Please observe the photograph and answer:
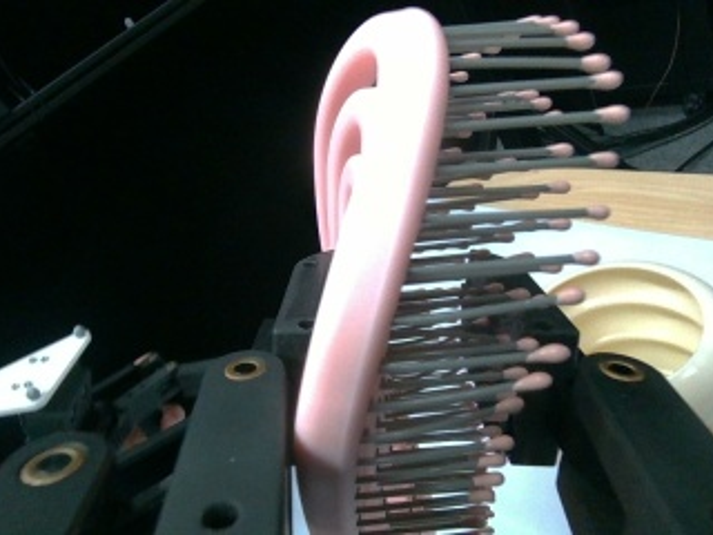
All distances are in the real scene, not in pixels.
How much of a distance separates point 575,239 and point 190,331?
36.84 inches

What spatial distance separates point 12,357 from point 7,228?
264mm

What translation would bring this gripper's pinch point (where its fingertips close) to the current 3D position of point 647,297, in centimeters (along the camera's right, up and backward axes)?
(14.2, -0.9, -13.7)

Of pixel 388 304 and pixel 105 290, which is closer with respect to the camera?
pixel 388 304

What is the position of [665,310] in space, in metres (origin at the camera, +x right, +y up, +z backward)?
(0.157, -0.022, -0.245)

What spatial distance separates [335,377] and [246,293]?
1154 millimetres

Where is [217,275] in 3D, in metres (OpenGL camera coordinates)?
(-0.327, -0.018, -1.137)

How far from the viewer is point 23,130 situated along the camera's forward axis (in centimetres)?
88.1

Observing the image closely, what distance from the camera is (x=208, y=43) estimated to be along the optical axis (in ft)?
3.323

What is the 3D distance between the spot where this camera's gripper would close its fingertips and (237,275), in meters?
1.091

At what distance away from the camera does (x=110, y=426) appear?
312mm

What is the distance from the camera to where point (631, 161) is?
142.0cm

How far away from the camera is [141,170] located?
1003 mm

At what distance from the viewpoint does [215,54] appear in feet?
3.362

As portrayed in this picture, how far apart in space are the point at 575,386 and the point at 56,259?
1.089m

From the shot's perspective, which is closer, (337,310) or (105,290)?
(337,310)

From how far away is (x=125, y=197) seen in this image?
39.33 inches

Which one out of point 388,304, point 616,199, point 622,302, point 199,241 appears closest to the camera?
point 388,304

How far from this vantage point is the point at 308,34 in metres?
1.119

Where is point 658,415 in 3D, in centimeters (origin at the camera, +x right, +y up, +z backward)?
(3.9, -1.9, -6.2)

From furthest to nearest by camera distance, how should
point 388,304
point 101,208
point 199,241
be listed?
point 199,241
point 101,208
point 388,304

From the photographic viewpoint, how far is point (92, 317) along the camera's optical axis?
102.3 cm

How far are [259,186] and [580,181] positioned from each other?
0.798m

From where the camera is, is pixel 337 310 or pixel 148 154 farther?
pixel 148 154

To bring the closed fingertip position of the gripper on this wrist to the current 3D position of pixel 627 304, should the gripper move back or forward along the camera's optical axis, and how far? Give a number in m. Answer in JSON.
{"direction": "forward", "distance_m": 0.148}

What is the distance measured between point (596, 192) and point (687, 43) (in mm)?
1176

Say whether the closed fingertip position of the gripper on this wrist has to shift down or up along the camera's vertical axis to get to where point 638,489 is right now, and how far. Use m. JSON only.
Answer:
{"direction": "down", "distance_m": 0.018}
